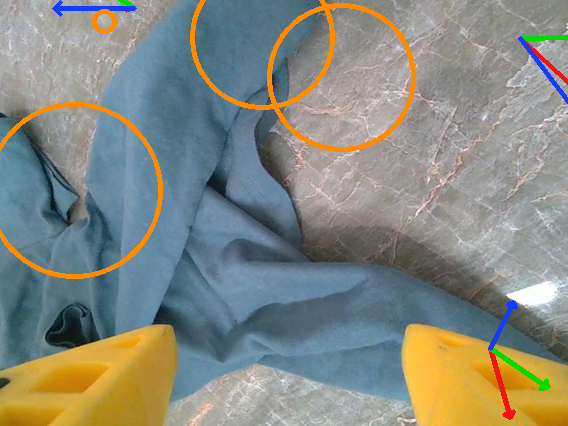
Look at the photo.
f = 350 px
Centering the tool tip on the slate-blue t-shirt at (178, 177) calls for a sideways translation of 6.1 cm to the left.
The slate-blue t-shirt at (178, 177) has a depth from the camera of 19.4 cm.
